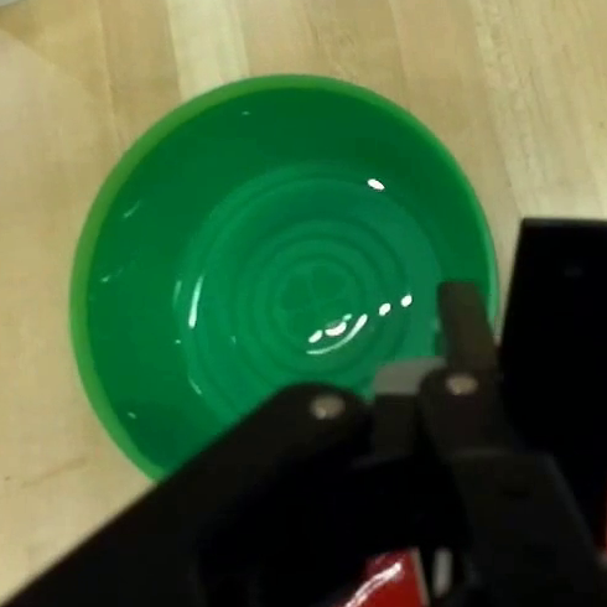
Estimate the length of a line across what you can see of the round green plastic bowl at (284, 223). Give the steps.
Physical span: about 12.0 cm
Opposite edges: (72, 330), (462, 172)
Span in the image = sqrt((462 - 72)^2 + (330 - 172)^2) = 421 px
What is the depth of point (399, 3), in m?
0.32
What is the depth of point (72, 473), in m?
0.31
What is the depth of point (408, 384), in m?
0.14
